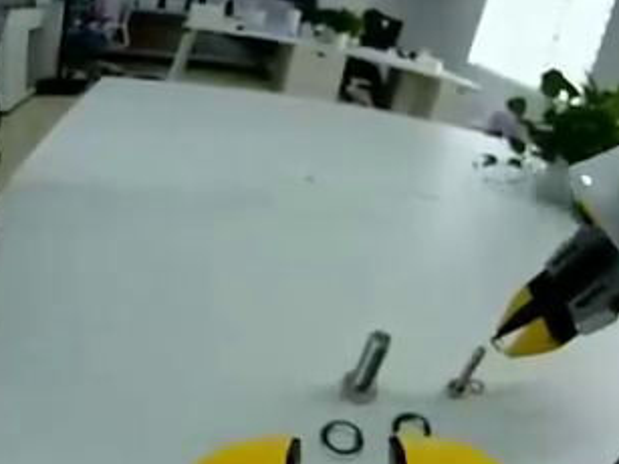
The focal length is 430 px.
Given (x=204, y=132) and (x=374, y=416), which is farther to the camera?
(x=204, y=132)

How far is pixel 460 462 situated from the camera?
85 mm

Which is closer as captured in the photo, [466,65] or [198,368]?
[198,368]

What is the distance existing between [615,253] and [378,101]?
146.16 inches

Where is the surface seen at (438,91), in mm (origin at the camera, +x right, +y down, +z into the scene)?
(992, -1100, 3109)

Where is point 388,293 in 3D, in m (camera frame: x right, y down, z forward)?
(0.091, 0.072, 0.490)

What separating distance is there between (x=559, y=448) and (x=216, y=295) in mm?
377

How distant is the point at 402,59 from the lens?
3.217m

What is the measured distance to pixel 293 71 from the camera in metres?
2.899

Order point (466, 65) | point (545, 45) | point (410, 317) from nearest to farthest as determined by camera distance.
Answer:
1. point (410, 317)
2. point (545, 45)
3. point (466, 65)

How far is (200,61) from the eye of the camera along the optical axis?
4408 mm

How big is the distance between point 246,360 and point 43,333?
0.191 metres

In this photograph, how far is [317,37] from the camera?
3.044m

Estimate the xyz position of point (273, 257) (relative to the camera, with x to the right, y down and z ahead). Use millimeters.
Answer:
(-43, 30, 506)

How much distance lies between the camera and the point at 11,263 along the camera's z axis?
0.386 m

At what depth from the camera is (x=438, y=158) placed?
1.008 m

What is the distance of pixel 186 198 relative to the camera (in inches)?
23.05

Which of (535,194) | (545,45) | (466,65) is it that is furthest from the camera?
(466,65)

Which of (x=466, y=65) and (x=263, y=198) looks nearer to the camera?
(x=263, y=198)

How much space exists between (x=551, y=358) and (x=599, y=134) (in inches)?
26.53

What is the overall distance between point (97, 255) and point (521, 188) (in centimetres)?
94.1

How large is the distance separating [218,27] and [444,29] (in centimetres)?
277.7

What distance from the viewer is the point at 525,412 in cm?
35.9
